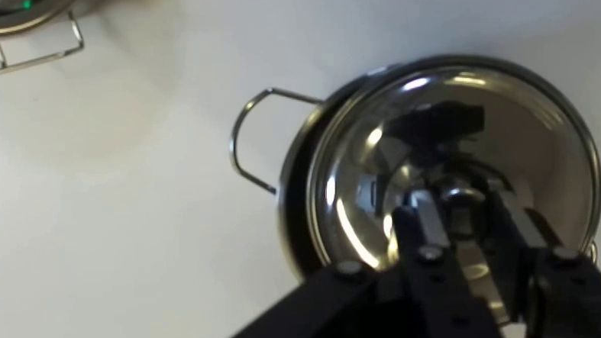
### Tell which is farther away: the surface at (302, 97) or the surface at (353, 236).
the surface at (302, 97)

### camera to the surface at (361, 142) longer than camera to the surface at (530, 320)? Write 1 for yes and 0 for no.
1

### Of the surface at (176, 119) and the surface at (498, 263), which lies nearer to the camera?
the surface at (498, 263)

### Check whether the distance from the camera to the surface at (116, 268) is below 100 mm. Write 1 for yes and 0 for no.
0

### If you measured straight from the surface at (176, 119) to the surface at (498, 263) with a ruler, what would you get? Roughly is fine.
around 153 mm

